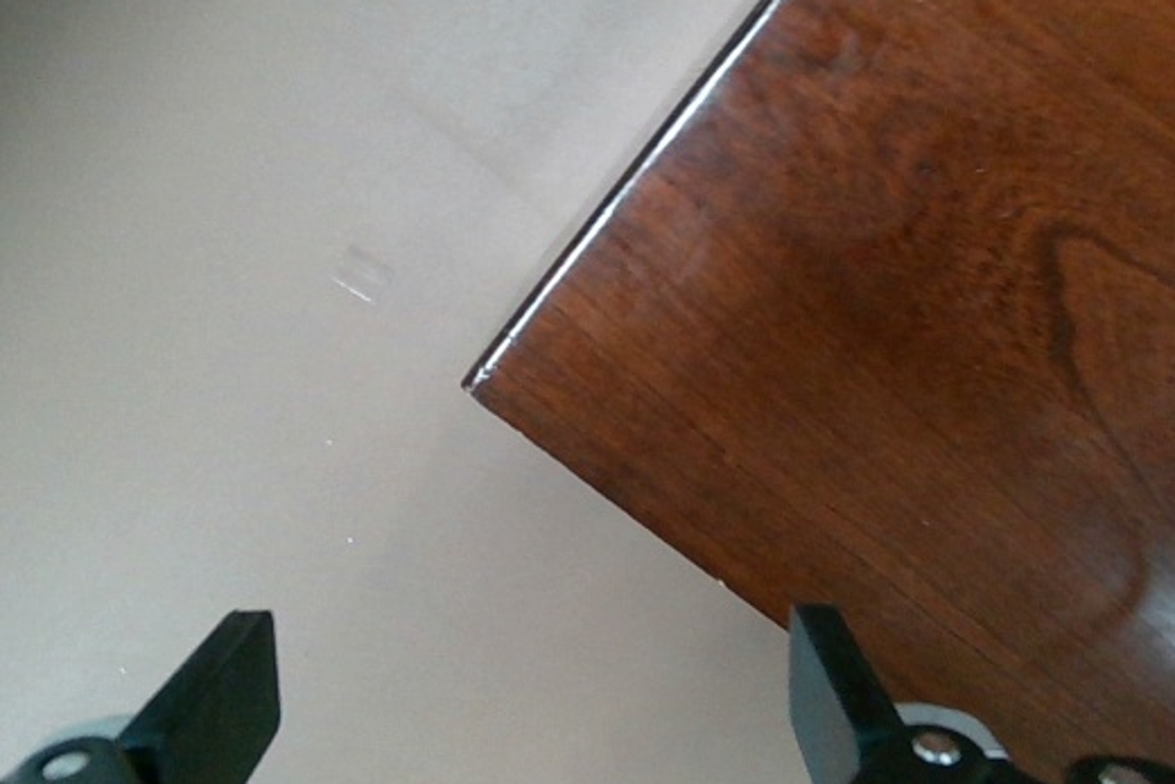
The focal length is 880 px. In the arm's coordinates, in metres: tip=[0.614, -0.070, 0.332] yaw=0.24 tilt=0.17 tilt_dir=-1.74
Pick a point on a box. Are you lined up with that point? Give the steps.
Box: pixel (986, 236)
Going straight down, the gripper lands at: (580, 406)
Offset right in the picture ≈ 0.128 m
Offset up in the picture ≈ 0.056 m
Picture right, in the arm's axes = (cos(yaw), sin(yaw)) = (cos(0.24), sin(0.24)) = (0.971, 0.238)
Picture up, in the arm's axes = (-sin(yaw), cos(yaw)) = (-0.238, 0.971)
Move = offset right · picture right + offset up · picture up = 0.128 · (0.971, 0.238) + 0.056 · (-0.238, 0.971) = (0.111, 0.085) m
New position = tip + move = (0.614, -0.070) + (0.111, 0.085) = (0.725, 0.015) m
Distance to move = √(0.111² + 0.085²) = 0.140 m
Lined up (within 0.02 m)? 0.140 ≥ 0.02, so no
